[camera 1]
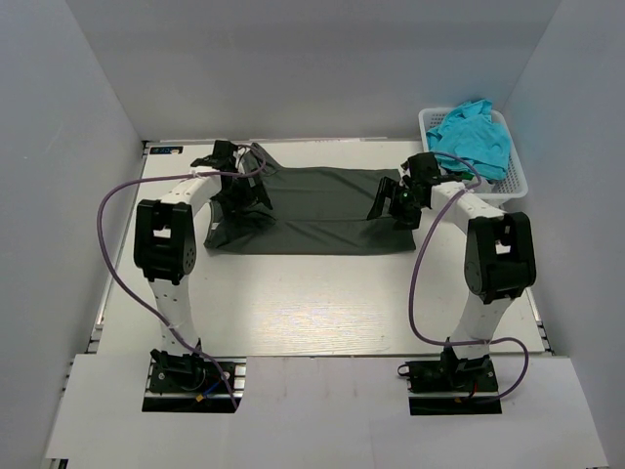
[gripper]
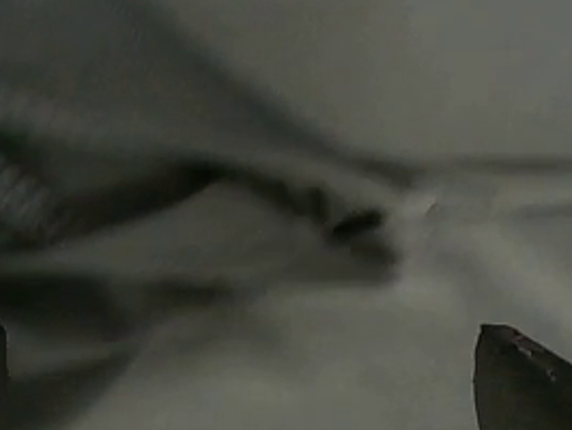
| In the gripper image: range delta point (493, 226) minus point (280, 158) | 3.9 centimeters |
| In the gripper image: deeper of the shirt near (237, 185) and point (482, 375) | the shirt near (237, 185) |
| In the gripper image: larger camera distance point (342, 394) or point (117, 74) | point (342, 394) |
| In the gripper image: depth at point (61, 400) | 19.5 centimeters |
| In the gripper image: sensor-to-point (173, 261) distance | 18.5 centimeters |
